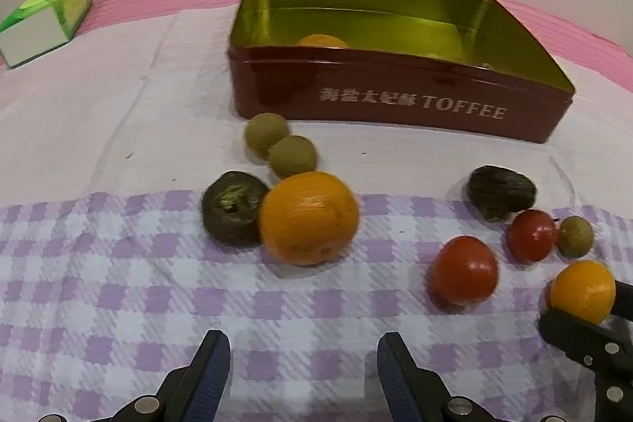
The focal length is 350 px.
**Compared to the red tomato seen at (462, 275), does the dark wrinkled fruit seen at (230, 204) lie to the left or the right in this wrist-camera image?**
left

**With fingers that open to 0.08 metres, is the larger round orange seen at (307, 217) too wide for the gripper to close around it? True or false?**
false

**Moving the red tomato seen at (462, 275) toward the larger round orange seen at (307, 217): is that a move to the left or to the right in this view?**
left

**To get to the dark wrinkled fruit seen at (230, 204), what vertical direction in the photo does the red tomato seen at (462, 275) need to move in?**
up

